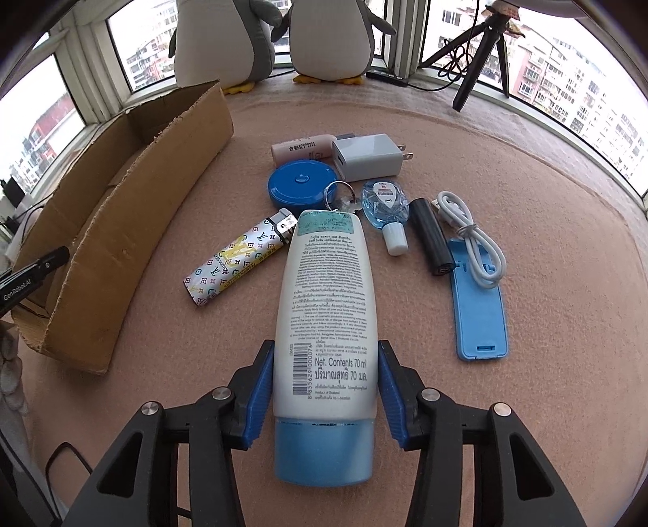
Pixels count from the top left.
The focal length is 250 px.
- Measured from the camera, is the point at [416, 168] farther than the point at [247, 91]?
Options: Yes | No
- No
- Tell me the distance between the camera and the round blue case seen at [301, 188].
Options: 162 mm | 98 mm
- 162 mm
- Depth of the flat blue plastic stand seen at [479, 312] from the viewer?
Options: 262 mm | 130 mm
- 130 mm
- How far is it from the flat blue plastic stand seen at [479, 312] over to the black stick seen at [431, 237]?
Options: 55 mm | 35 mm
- 55 mm
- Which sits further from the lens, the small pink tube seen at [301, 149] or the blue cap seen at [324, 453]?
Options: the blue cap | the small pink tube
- the small pink tube
